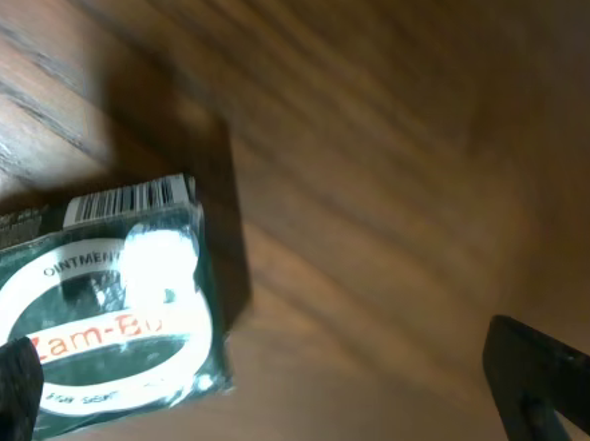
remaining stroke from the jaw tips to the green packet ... 16 mm
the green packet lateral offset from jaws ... left: 41 mm
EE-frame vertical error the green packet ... up: 13 mm
